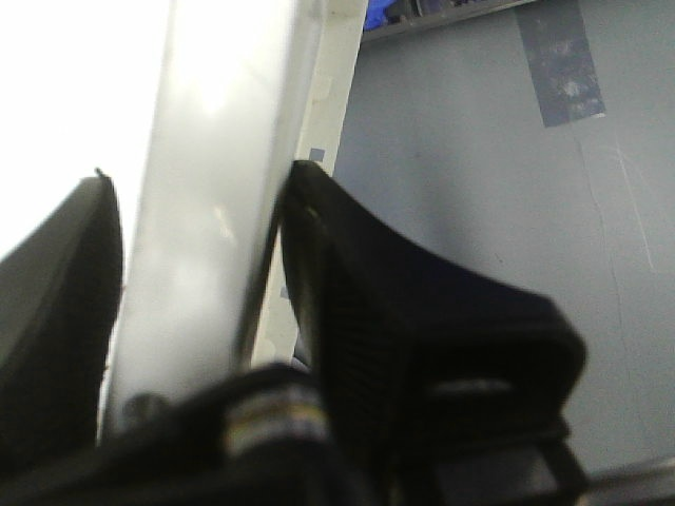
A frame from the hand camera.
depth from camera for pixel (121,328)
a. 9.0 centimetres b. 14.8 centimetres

a

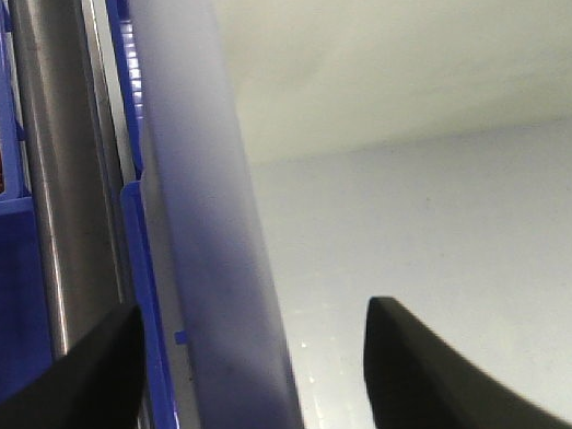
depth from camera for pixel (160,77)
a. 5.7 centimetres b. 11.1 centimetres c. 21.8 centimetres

b

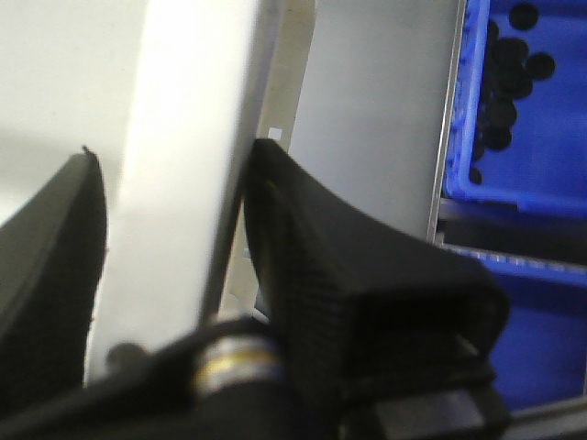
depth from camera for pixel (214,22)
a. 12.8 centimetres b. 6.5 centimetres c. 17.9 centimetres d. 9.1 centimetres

d

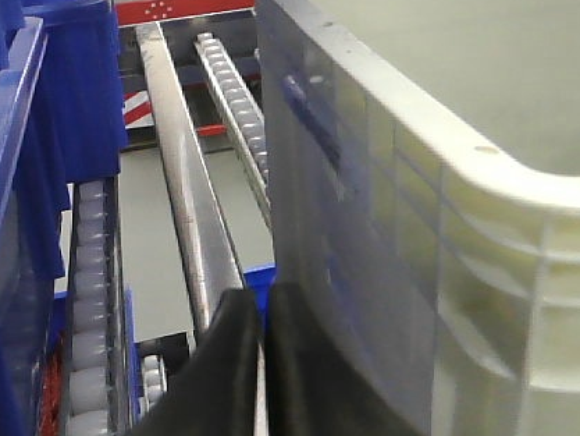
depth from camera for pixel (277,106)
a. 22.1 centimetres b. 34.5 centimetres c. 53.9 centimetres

b

